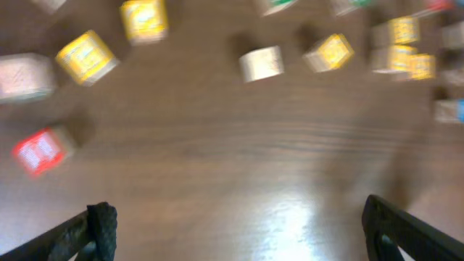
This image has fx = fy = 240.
[INFO] the block seen at (x=142, y=11) up/down from approach axis (gripper frame): up: 3.0 in
[INFO] required vertical end effector shift to the cube seen at (x=262, y=64), wrist frame: up: 0.9 in
[INFO] the cube seen at (x=262, y=64) approach depth from the jaw tips: 7.6 in
[INFO] end effector to the block seen at (x=142, y=11) axial: 7.0 in
[INFO] the cube seen at (x=262, y=64) side-to-side offset from the fingertips: right: 1.3 in
